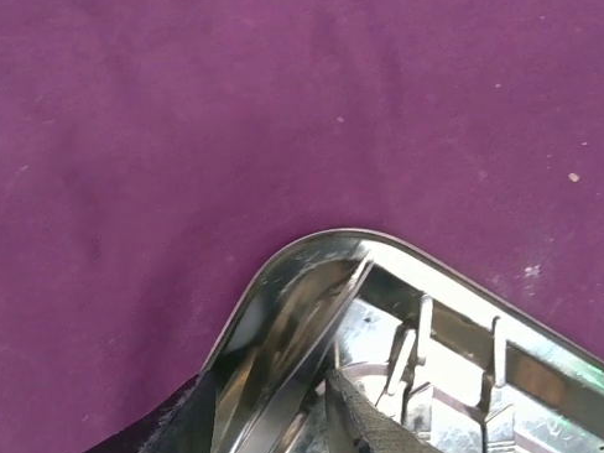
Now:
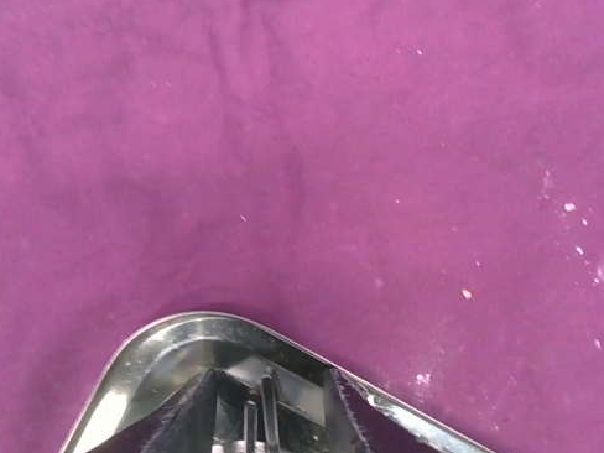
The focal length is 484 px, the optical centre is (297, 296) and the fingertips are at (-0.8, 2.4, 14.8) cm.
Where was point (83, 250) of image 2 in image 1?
[182, 169]
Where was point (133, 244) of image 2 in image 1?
[231, 158]
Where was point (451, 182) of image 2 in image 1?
[553, 58]
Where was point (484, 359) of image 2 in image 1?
[594, 245]
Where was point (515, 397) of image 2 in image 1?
out of view
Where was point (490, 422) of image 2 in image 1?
[603, 310]
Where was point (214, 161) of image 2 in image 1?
[308, 61]
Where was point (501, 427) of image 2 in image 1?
out of view
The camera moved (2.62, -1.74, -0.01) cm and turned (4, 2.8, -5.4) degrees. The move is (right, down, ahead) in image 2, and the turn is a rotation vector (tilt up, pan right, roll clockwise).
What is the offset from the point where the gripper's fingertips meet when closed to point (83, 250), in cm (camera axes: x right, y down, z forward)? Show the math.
In image 1: (182, 169)
Lens distortion: small
With the camera's turn undone = (182, 169) rotated by (-4, -2.8, 5.4) degrees = (170, 192)
Shift in x = 170 - 83 = 87 px
Pixels from centre = 170 - 297 = -127 px
Depth = (focal length * move right - pixels from centre * move ahead) / shift = (484 * 2.62 - (-127) * (-0.01)) / 87 = (1268.08 - 1.27) / 87 = 1266.81 / 87 = 14.6 cm
Right of the camera = (x - centre x) * depth / focal length = (83 - 297) * 14.6 / 484 = -6.5 cm
Down from the camera = (y - centre y) * depth / focal length = (250 - 296) * 14.6 / 484 = -1.4 cm
From the fingertips = (right, down, depth) - fingertips = (-6.5, -1.4, 14.6) - (-0.8, 2.4, 14.8) = (-5.7, -3.8, -0.2) cm
Is that point where the fingertips would close? no
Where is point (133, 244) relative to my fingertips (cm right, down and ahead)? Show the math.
In image 1: (231, 158)
Lens distortion: small
With the camera's turn undone = (231, 158) rotated by (-4, -2.8, 5.4) degrees = (220, 186)
Shift in x = 220 - 133 = 87 px
Pixels from centre = 220 - 297 = -77 px
Depth = (focal length * move right - pixels from centre * move ahead) / shift = (484 * 2.62 - (-77) * (-0.01)) / 87 = (1268.08 - 0.77) / 87 = 1267.31 / 87 = 14.6 cm
Right of the camera = (x - centre x) * depth / focal length = (133 - 297) * 14.6 / 484 = -4.9 cm
Down from the camera = (y - centre y) * depth / focal length = (244 - 296) * 14.6 / 484 = -1.6 cm
From the fingertips = (right, down, depth) - fingertips = (-4.9, -1.6, 14.6) - (-0.8, 2.4, 14.8) = (-4.1, -4.0, -0.2) cm
Is that point where the fingertips would close? no
